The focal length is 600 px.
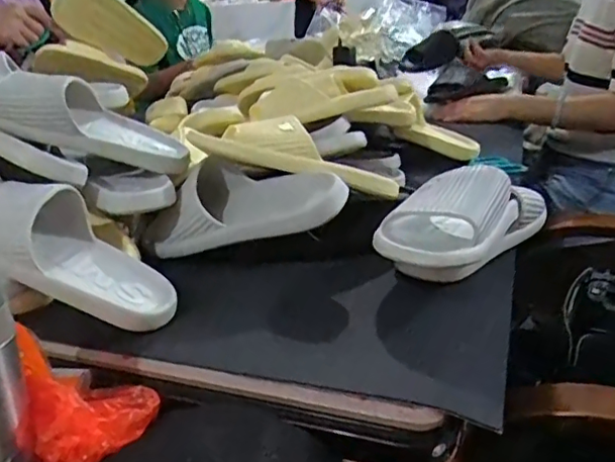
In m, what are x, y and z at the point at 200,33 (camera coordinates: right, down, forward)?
(-0.408, -0.750, 2.259)

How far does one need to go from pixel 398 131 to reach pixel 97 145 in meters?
0.494

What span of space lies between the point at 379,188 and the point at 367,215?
0.233 ft

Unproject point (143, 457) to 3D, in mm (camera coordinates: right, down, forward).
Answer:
(-119, 165, 432)

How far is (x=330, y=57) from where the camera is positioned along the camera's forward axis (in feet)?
5.500

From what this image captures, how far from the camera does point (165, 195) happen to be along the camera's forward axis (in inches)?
26.38

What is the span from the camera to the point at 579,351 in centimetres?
95.7

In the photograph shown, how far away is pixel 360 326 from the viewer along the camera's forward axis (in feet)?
1.872

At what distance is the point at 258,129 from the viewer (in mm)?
706

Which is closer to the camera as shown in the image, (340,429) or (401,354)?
(340,429)

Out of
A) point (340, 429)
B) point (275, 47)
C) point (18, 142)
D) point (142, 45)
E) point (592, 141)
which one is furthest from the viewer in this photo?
point (275, 47)

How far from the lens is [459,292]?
60.8 cm

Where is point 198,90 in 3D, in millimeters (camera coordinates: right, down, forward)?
(-282, -363, 1534)

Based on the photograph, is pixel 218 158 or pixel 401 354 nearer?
pixel 401 354

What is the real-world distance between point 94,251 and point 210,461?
285 millimetres

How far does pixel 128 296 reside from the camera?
59.1 centimetres

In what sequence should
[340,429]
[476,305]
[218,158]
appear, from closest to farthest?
[340,429]
[476,305]
[218,158]

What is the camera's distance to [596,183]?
4.323 ft

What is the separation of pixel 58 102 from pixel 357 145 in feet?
1.420

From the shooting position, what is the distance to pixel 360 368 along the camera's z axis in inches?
20.82

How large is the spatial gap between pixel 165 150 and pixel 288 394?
0.373 meters

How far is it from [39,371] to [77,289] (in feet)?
0.342
